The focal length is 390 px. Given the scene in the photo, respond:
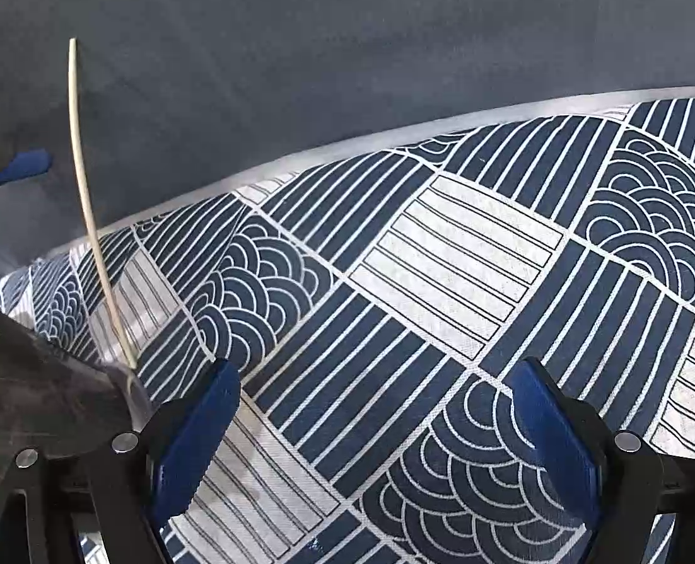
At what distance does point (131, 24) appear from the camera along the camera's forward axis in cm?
13.9

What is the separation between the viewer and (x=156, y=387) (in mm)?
191

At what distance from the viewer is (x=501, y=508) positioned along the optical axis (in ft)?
0.37

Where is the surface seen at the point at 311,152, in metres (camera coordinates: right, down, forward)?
(-0.022, -0.077, 0.221)

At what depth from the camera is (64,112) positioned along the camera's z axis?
7.08 inches

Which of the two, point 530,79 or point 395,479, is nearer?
point 395,479

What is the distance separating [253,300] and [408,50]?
146 millimetres

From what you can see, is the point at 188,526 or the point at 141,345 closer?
the point at 188,526

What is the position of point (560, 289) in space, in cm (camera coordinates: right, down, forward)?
(8.6, 0.4, 14.0)

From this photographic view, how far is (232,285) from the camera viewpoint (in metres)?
0.20

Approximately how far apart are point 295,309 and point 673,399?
169 mm

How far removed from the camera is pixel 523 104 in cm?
18.3

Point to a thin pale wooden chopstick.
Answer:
(86, 193)

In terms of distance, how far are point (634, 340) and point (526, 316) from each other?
1.83 inches

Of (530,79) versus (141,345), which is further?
(141,345)

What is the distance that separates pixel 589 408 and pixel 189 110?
0.745 ft

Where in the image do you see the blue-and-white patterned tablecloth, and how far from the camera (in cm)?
[499, 282], 15.2 cm

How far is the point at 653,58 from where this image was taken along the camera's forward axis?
13.7cm

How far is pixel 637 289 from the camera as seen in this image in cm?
12.6
